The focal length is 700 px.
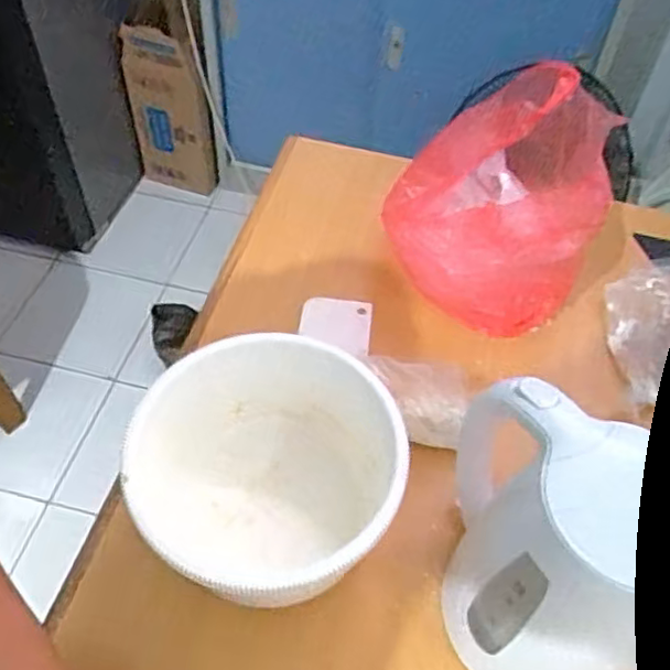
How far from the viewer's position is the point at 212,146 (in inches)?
78.19

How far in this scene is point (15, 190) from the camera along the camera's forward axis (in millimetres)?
1731

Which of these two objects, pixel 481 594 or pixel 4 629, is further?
pixel 481 594

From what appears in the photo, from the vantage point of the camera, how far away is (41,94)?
159.1 centimetres

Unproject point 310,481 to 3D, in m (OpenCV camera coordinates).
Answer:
(-0.022, 0.130, 0.620)

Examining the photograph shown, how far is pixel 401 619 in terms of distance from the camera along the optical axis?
57.2 cm

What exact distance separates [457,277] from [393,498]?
0.29 m

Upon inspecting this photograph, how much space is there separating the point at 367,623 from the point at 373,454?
0.445ft

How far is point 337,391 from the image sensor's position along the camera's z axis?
59.0cm

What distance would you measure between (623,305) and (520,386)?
15.75 inches

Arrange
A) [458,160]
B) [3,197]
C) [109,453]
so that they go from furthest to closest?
[3,197] > [109,453] > [458,160]

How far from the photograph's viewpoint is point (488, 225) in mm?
697

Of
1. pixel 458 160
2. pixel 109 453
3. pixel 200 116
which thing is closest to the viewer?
pixel 458 160

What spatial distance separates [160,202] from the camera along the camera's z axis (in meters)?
2.09

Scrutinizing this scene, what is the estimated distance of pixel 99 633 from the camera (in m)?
0.55

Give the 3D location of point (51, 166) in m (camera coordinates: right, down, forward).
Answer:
(-0.686, -0.406, 1.689)

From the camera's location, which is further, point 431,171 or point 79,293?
point 79,293

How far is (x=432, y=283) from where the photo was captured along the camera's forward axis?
72.3cm

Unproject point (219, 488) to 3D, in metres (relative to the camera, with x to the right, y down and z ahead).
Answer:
(-0.101, 0.135, 0.614)

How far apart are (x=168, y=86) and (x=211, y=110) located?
137 millimetres

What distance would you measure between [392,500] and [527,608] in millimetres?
114

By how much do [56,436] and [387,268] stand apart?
108.9 cm

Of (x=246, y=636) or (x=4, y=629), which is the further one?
(x=246, y=636)
